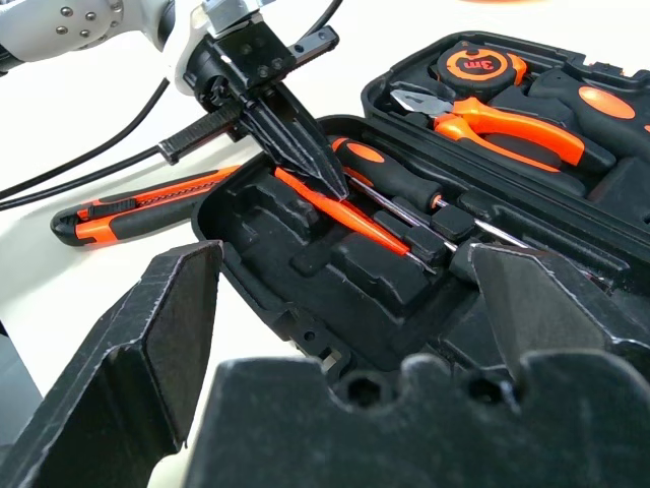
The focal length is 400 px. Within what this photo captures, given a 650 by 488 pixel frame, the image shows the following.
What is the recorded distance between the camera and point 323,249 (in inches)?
9.05

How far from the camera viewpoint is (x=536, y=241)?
0.667 feet

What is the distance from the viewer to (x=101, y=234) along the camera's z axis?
263 millimetres

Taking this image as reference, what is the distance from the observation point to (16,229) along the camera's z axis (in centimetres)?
29.6

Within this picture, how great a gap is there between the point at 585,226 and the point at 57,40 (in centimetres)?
29.3

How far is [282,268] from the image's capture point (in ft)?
0.729

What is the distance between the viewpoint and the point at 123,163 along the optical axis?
316 millimetres

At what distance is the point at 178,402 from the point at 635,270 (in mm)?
198

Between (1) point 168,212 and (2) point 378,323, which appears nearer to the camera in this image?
(2) point 378,323

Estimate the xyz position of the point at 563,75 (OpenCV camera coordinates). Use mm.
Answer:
(165, -109, 270)

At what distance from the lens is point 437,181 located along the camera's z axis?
23.7 centimetres

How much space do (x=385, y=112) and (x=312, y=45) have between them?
8.2cm

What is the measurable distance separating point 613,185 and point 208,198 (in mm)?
223

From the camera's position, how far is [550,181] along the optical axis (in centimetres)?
21.7

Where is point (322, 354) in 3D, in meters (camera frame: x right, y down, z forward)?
(0.002, 0.050, 0.177)

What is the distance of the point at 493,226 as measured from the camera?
0.211 meters

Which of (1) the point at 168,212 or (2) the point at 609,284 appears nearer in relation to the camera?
(2) the point at 609,284

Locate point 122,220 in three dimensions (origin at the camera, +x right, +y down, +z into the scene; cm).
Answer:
(-12.7, -1.2, 26.4)

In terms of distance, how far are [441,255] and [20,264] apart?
272 millimetres

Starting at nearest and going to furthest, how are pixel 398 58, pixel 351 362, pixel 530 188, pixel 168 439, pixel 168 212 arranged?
pixel 168 439, pixel 351 362, pixel 530 188, pixel 168 212, pixel 398 58

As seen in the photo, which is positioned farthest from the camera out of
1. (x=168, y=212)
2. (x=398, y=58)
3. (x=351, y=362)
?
(x=398, y=58)

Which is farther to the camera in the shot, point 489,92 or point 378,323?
point 489,92

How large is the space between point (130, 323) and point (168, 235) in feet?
0.726
